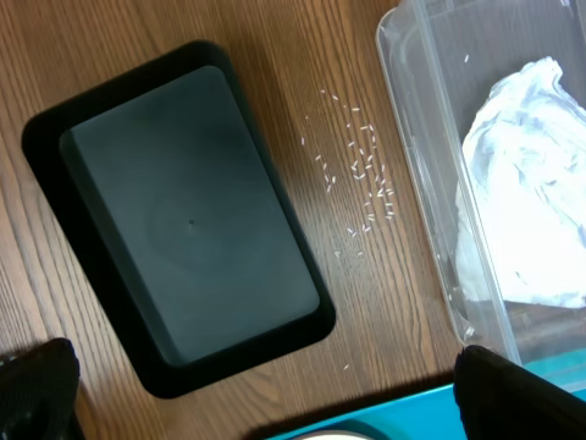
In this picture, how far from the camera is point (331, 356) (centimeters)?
39.4 centimeters

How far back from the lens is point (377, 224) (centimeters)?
37.6 centimeters

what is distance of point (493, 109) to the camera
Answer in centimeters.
33.8 centimeters

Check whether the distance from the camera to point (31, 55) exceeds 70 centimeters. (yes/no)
no

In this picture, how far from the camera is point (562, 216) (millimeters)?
334 millimeters

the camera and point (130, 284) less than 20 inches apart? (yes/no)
yes

